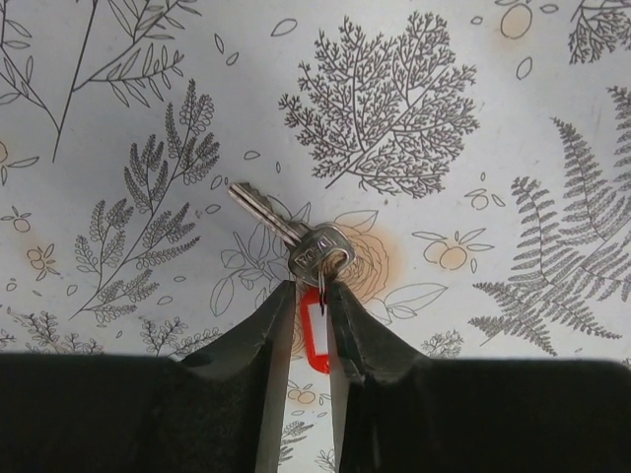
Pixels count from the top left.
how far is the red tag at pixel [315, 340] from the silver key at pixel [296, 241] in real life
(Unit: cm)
5 centimetres
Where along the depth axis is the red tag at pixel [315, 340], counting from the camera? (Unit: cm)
16 centimetres
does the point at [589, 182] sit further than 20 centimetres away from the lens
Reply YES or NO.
NO
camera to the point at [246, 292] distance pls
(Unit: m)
0.16 metres
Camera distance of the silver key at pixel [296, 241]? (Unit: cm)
14 centimetres
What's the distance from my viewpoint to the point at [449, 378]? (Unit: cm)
3 centimetres
